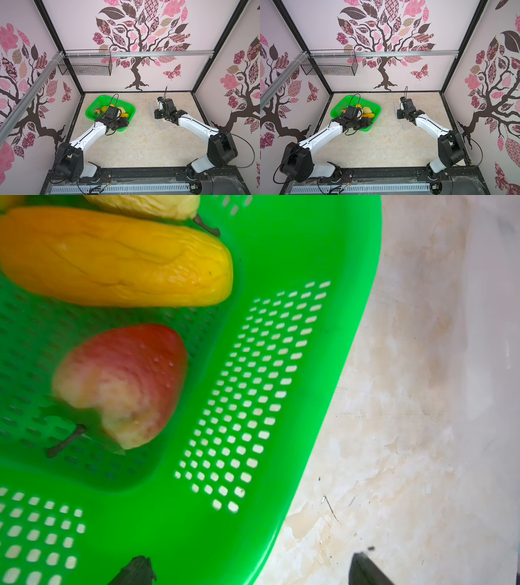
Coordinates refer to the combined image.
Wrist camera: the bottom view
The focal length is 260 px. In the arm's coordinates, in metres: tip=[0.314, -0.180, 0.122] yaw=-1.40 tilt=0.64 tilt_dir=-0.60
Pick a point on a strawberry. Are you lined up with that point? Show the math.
Strawberry: at (127, 383)
Going straight down, the gripper lands at: (204, 527)
Gap right in the picture: about -0.033 m
Gap up in the picture: about 0.067 m
Picture right, in the arm's axes = (cos(yaw), sin(yaw)) = (cos(-1.40), sin(-1.40)) = (0.170, -0.985)
Picture up, in the arm's axes = (-sin(yaw), cos(yaw)) = (0.985, 0.170)
Move = gap right * picture right + gap up * picture up = -0.033 * (0.170, -0.985) + 0.067 * (0.985, 0.170) = (0.060, 0.044) m
Goal = tip + move = (0.314, -0.180) + (0.060, 0.044) = (0.374, -0.136) m
Length of the move = sqrt(0.060^2 + 0.044^2) = 0.074 m
Lined up (within 0.02 m)? 0.074 >= 0.02, so no
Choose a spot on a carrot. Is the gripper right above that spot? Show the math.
Carrot: at (110, 257)
Going straight down, the gripper lands at: (204, 527)
Gap right in the picture: about -0.040 m
Gap up in the picture: about 0.126 m
Picture right, in the arm's axes = (cos(yaw), sin(yaw)) = (cos(-1.40), sin(-1.40)) = (0.170, -0.985)
Picture up, in the arm's axes = (-sin(yaw), cos(yaw)) = (0.985, 0.170)
Move = gap right * picture right + gap up * picture up = -0.040 * (0.170, -0.985) + 0.126 * (0.985, 0.170) = (0.117, 0.061) m
Goal = tip + move = (0.314, -0.180) + (0.117, 0.061) = (0.431, -0.119) m
Length of the move = sqrt(0.117^2 + 0.061^2) = 0.132 m
Lined up (within 0.02 m)? 0.132 >= 0.02, so no
